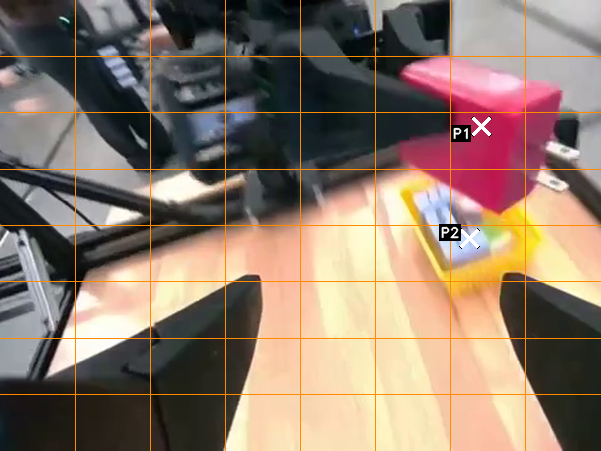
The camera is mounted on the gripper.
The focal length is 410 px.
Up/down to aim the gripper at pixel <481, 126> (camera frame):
Up.
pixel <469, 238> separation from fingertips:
13 inches.
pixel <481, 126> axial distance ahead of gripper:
2 inches.
